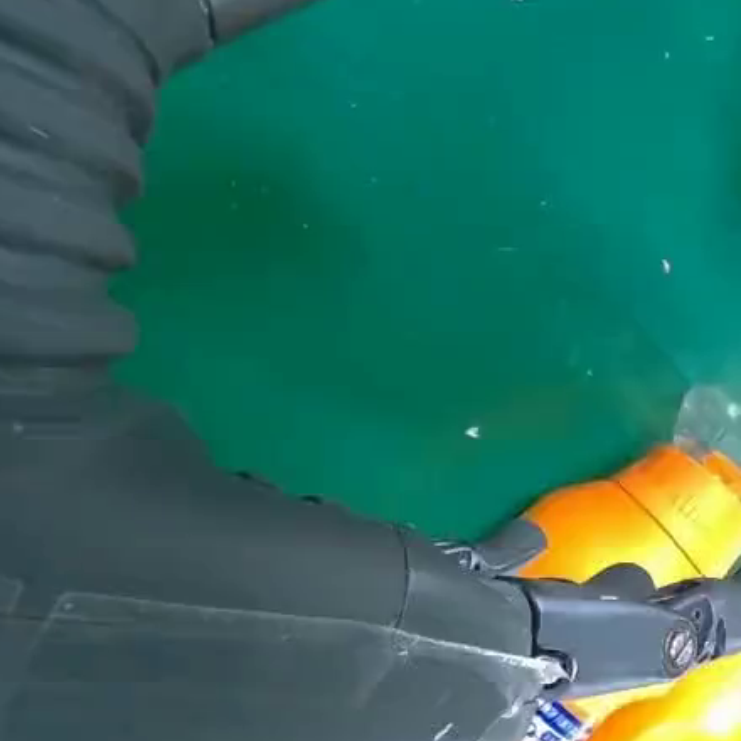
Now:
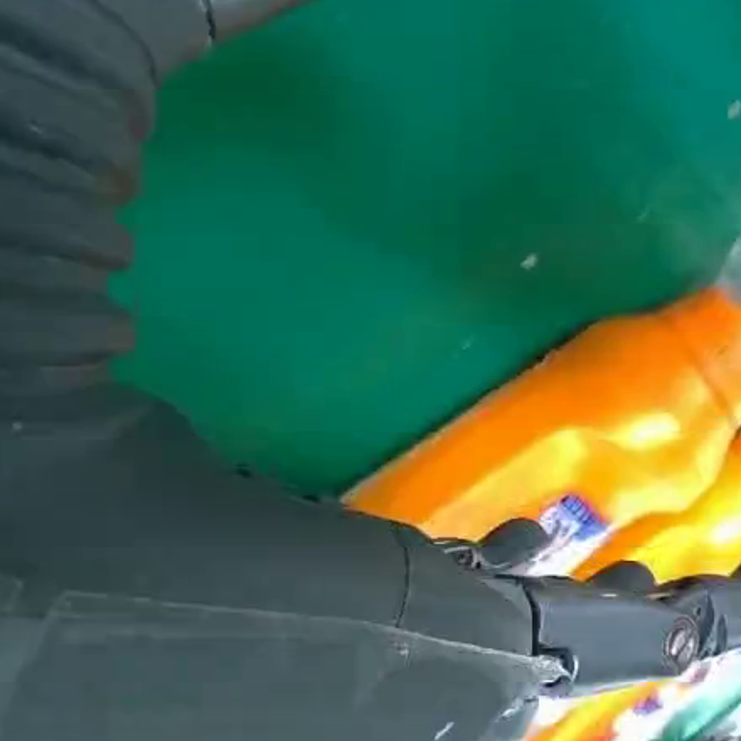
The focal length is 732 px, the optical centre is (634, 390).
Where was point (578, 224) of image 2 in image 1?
[521, 391]
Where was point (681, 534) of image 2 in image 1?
[672, 728]
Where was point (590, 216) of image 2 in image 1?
[533, 382]
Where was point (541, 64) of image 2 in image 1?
[469, 234]
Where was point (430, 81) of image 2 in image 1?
[357, 255]
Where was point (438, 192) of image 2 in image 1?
[371, 366]
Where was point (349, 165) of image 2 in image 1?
[275, 344]
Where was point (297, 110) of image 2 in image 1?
[218, 290]
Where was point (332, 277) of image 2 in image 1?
[258, 463]
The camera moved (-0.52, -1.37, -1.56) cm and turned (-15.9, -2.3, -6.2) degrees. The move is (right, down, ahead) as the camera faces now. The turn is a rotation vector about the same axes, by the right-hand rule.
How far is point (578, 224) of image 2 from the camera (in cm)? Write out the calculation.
In image 1: (521, 391)
Lens distortion: small
Corrected for the turn = (521, 391) rotated by (15.9, 2.3, 6.2) degrees = (559, 172)
Parallax in y = 172 − 224 = -52 px
Pixels from centre = 172 − 390 = -218 px
Depth = (focal length × move down − pixels from centre × move ahead) / parallax = (732 × (-1.37) − (-218) × (-1.56)) / (-52) = (-1002.84 − 340.08) / (-52) = -1342.92 / (-52) = 25.8 cm
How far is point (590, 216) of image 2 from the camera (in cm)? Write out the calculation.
In image 1: (533, 382)
Lens distortion: small
Corrected for the turn = (533, 382) rotated by (15.9, 2.3, 6.2) degrees = (572, 164)
Parallax in y = 164 − 216 = -52 px
Pixels from centre = 164 − 390 = -226 px
Depth = (focal length × move down − pixels from centre × move ahead) / parallax = (732 × (-1.37) − (-226) × (-1.56)) / (-52) = (-1002.84 − 352.56) / (-52) = -1355.4 / (-52) = 26.1 cm
